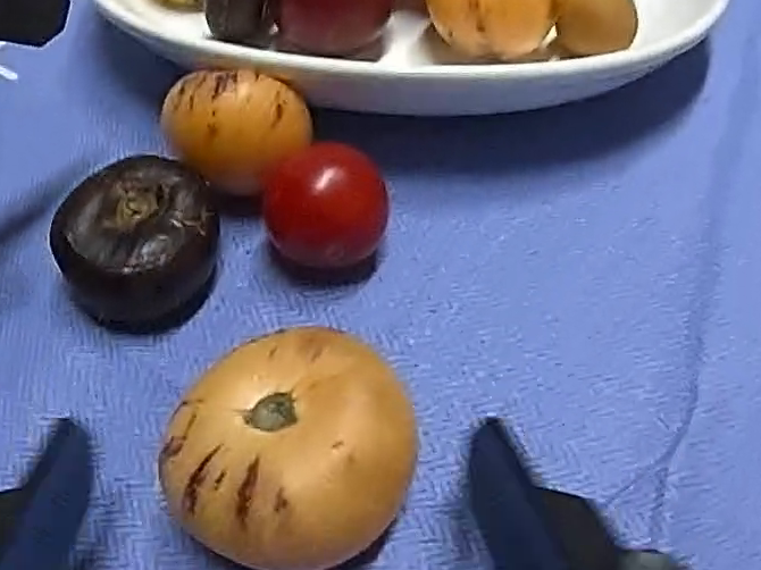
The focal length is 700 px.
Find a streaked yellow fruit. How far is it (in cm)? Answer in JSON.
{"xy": [289, 450], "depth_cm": 10.9}
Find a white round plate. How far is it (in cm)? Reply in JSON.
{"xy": [686, 27], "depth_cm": 18.7}
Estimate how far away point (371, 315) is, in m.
0.164
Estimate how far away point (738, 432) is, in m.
0.129
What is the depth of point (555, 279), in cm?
16.4
